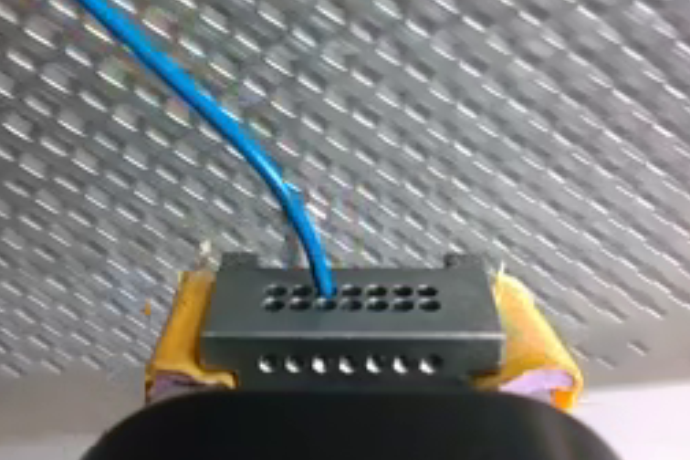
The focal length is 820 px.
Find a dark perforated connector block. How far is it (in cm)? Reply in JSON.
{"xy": [406, 327], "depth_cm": 11.2}
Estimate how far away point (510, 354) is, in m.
0.116
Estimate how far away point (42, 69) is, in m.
0.296
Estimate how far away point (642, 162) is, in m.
0.346
